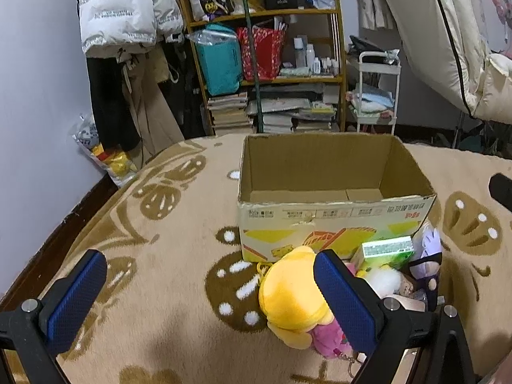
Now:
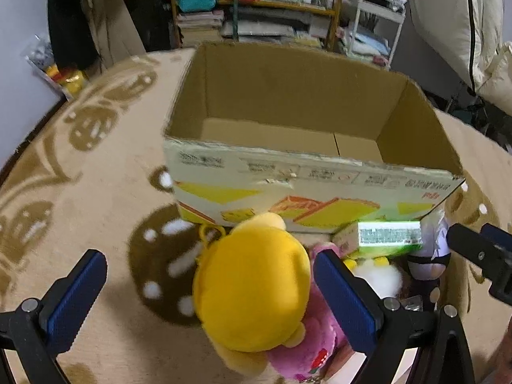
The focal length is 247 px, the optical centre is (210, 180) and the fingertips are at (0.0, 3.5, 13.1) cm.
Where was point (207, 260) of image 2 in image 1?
[265, 279]
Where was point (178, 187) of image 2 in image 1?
[245, 234]
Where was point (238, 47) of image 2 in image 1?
[270, 138]
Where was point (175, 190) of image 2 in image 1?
[242, 238]
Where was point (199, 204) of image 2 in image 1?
[258, 245]
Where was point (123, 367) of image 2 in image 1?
[204, 369]
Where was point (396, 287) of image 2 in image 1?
[395, 285]
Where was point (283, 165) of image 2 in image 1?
[307, 211]
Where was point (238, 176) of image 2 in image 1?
[282, 221]
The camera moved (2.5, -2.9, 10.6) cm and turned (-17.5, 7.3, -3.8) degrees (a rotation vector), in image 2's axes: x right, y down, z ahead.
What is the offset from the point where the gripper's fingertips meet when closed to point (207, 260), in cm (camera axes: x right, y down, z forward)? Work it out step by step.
Match in image 1: (265, 279)
Lens distortion: too large to triangulate
Depth by eye ~ 16.7 cm
Right of the camera ~ -0.2 cm
Down from the camera ~ 5.6 cm
Offset = (right, down, depth) - fingertips = (-0.2, 5.6, 16.7) - (0.0, 3.5, 13.1) = (-0.2, 2.1, 3.6) cm
Between the fingers? no
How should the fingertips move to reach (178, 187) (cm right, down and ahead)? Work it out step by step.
Match in image 1: (245, 234)
Lens distortion: small
Corrected for the turn = (245, 234) rotated by (17.5, -7.3, 3.8) degrees = (212, 159)
Disparity in x = 212 - 178 = 34 px
Pixels from centre = 212 - 210 = 2 px
Depth = (focal length * move right - pixels from centre * move ahead) / disparity = (247 * 2.5 - 2 * 10.6) / 34 = (617.5 - 21.2) / 34 = 596.3 / 34 = 17.5 cm
Right of the camera = (x - centre x) * depth / focal length = (178 - 210) * 17.5 / 247 = -2.3 cm
Down from the camera = (y - centre y) * depth / focal length = (187 - 180) * 17.5 / 247 = 0.5 cm
Offset = (right, down, depth) - fingertips = (-2.3, 0.5, 17.5) - (0.0, 3.5, 13.1) = (-2.3, -3.0, 4.4) cm
Between the fingers? no
